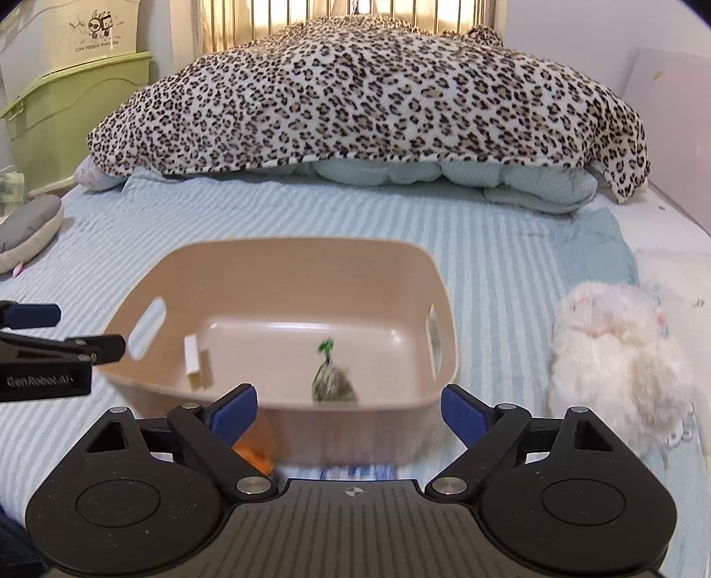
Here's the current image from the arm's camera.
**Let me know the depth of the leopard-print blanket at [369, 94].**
57.0 centimeters

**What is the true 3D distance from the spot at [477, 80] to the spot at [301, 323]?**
57.8 centimeters

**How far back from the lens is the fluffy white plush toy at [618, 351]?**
25.3 centimeters

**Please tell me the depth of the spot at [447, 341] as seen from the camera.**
24.6 centimeters

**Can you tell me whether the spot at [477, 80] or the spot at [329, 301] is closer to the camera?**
The spot at [329, 301]

